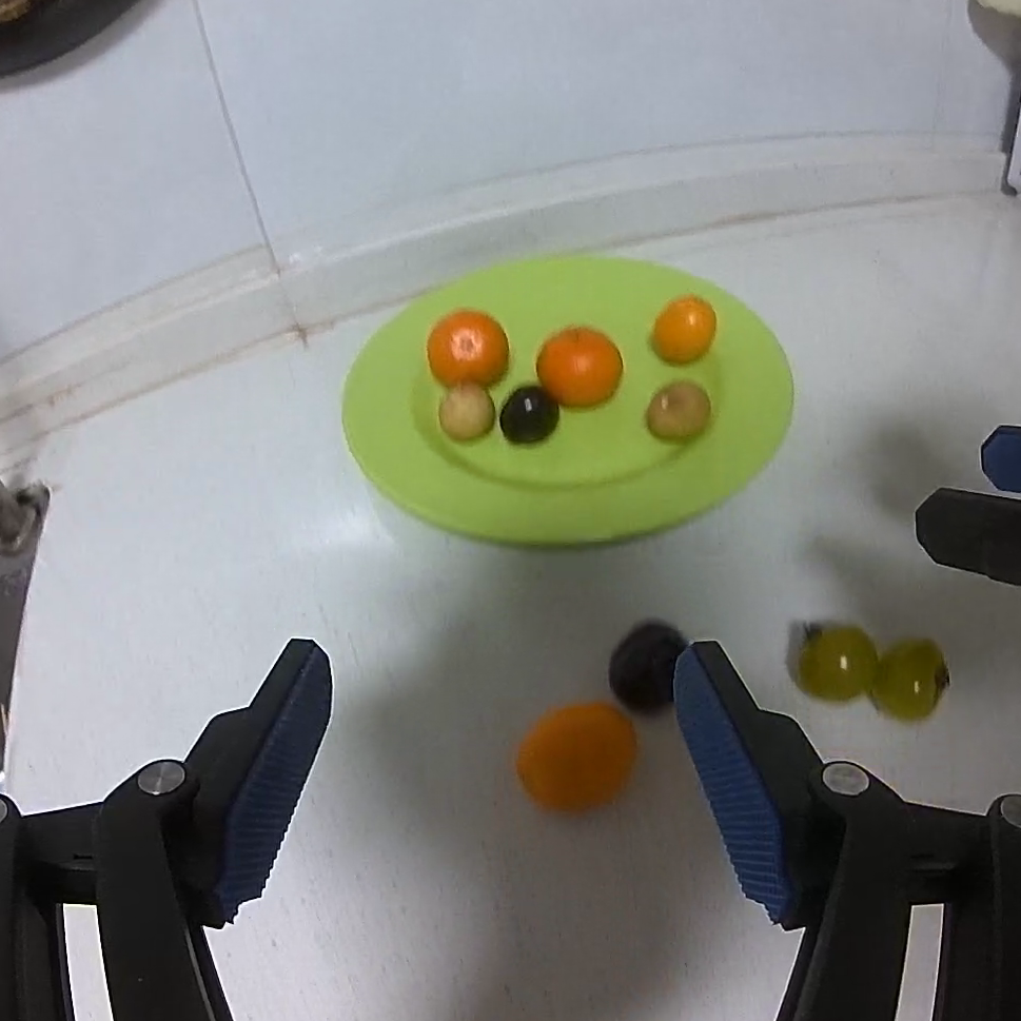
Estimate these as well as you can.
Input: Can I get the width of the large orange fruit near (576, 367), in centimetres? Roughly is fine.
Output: 4
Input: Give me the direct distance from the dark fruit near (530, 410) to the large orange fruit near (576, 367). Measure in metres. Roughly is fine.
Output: 0.03
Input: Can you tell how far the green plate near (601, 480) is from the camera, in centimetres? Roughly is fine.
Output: 27
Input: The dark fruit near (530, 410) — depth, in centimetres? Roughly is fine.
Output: 28
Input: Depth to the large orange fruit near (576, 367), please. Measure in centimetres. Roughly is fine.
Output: 29
